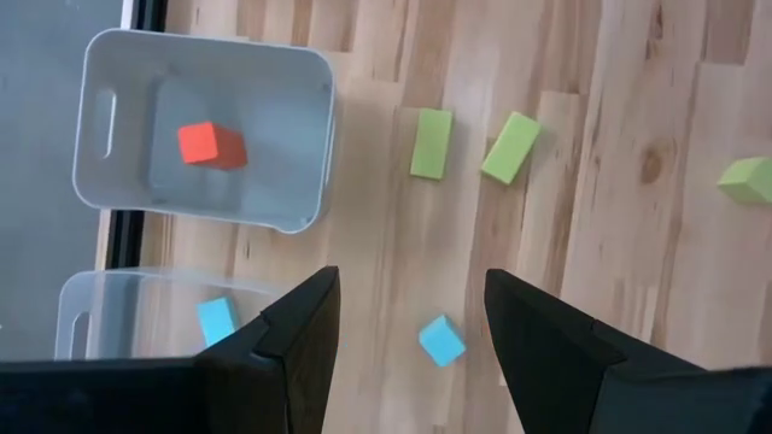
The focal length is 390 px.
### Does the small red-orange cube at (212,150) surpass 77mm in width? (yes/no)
No.

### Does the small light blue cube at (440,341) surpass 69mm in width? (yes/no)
No.

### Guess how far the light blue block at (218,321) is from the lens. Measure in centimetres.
35.4cm.

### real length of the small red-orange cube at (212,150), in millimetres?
57mm.

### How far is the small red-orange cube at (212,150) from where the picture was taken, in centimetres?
30.7cm.

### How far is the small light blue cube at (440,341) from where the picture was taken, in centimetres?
33.6cm.

